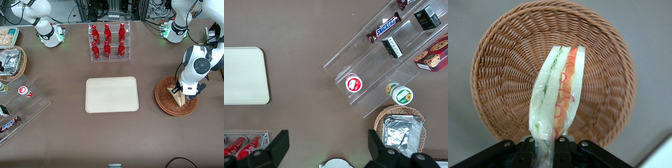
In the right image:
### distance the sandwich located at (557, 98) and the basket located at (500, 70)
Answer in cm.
19.6

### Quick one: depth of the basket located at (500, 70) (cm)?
28.3

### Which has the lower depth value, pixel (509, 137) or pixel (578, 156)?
pixel (578, 156)

